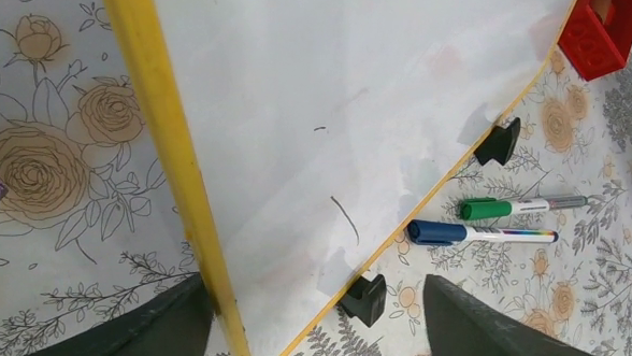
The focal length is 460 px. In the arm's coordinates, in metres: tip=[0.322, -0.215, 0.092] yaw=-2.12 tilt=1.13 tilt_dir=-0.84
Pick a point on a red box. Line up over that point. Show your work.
Red box: pixel (594, 42)
Going straight down, the gripper lands at: (291, 287)
Offset right in the image ≈ 0.287 m
Offset up in the image ≈ 0.204 m
Image right, in the arm's axes = (cos(yaw), sin(yaw)) = (cos(-2.12), sin(-2.12)) = (-0.522, -0.853)
Image up, in the arm's axes = (-sin(yaw), cos(yaw)) = (0.853, -0.522)
Move = offset right × image right + offset up × image up = 0.287 × (-0.522, -0.853) + 0.204 × (0.853, -0.522) = (0.024, -0.351) m
New position = tip + move = (0.322, -0.215) + (0.024, -0.351) = (0.346, -0.566) m
Length of the move = √(0.024² + (-0.351)²) = 0.352 m
Lined up before the move (within 0.02 m)? 0.352 ≥ 0.02, so no
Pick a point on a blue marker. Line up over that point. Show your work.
Blue marker: pixel (433, 233)
Going straight down, the gripper lands at: (291, 287)
Offset right in the image ≈ 0.121 m
Offset up in the image ≈ 0.036 m
Image right, in the arm's axes = (cos(yaw), sin(yaw)) = (cos(-2.12), sin(-2.12)) = (-0.522, -0.853)
Image up, in the arm's axes = (-sin(yaw), cos(yaw)) = (0.853, -0.522)
Move = offset right × image right + offset up × image up = 0.121 × (-0.522, -0.853) + 0.036 × (0.853, -0.522) = (-0.032, -0.122) m
New position = tip + move = (0.322, -0.215) + (-0.032, -0.122) = (0.290, -0.337) m
Length of the move = √((-0.032)² + (-0.122)²) = 0.126 m
Lined up before the move (within 0.02 m)? 0.126 ≥ 0.02, so no
